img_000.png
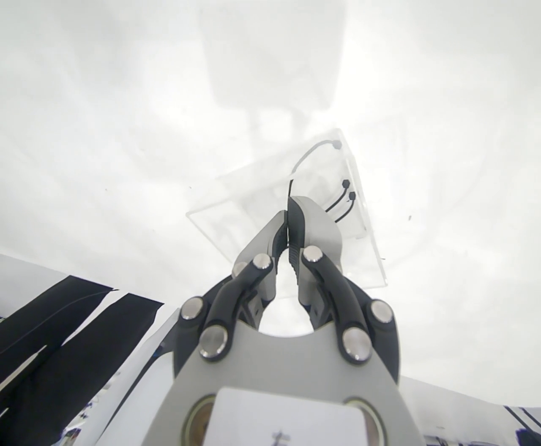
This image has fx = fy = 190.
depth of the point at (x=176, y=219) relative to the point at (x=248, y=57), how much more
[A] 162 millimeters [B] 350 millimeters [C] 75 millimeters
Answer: [C] 75 millimeters
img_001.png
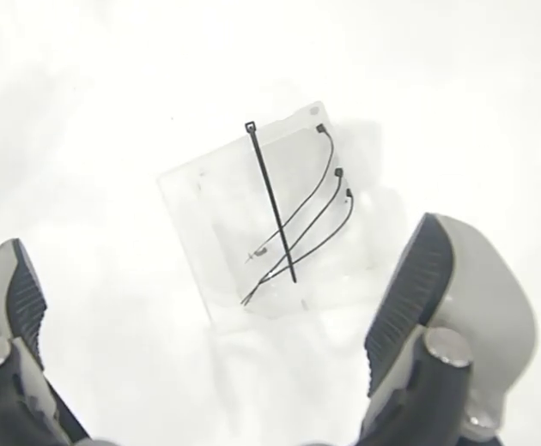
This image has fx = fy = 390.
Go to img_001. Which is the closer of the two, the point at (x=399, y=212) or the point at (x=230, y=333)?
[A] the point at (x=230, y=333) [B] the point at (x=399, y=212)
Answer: [B] the point at (x=399, y=212)
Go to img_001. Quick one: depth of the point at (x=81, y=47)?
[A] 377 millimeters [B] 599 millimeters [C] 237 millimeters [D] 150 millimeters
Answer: [C] 237 millimeters
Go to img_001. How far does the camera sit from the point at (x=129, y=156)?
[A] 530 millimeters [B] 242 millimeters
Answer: [B] 242 millimeters
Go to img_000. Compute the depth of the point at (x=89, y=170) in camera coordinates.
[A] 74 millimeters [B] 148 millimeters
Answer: [B] 148 millimeters
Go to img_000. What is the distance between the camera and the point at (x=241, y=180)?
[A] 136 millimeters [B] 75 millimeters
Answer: [A] 136 millimeters
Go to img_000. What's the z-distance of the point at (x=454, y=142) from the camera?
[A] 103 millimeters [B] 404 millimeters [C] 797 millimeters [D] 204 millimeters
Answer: [A] 103 millimeters
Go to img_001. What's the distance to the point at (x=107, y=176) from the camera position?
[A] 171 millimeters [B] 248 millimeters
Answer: [B] 248 millimeters
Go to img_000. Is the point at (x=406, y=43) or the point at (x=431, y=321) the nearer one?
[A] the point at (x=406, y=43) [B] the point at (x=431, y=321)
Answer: [A] the point at (x=406, y=43)
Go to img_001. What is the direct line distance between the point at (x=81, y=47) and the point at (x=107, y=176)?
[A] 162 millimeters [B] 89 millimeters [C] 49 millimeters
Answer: [B] 89 millimeters
